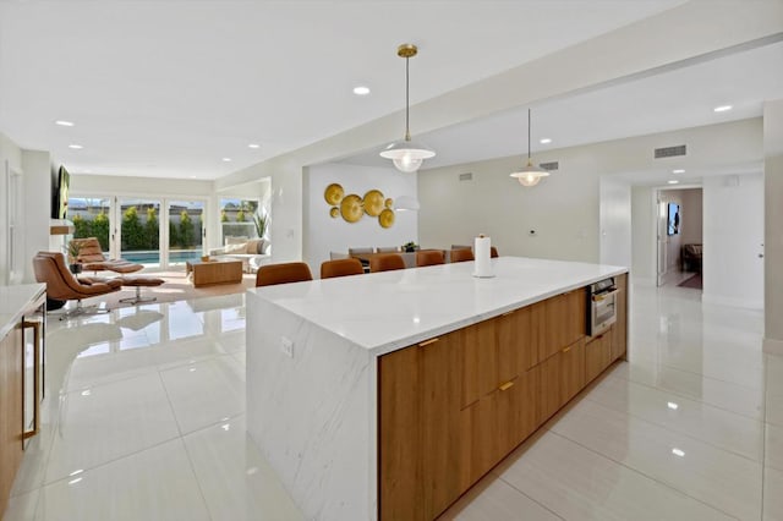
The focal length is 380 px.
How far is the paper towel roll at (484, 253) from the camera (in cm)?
290.0
